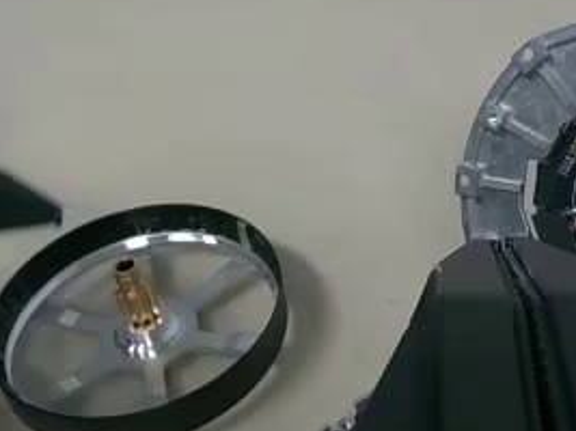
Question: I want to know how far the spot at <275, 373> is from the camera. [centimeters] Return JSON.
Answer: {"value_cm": 25.0}

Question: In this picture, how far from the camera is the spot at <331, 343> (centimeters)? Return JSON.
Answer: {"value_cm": 25.4}

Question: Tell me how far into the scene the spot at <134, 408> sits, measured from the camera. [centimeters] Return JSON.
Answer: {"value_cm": 24.5}

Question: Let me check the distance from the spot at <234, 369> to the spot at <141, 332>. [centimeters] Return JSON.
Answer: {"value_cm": 4.1}

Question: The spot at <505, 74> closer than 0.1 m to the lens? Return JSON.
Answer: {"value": false}

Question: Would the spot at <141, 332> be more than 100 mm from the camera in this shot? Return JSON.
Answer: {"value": true}

